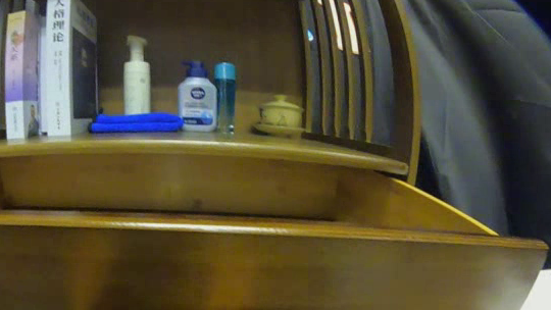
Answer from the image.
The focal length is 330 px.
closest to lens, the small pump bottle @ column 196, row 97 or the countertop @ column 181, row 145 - The countertop.
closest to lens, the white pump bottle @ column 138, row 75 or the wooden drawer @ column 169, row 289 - The wooden drawer.
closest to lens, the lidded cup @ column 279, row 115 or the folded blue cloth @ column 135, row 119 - The folded blue cloth.
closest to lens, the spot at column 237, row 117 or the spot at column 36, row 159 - The spot at column 36, row 159.
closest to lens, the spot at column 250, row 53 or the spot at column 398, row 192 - The spot at column 398, row 192.
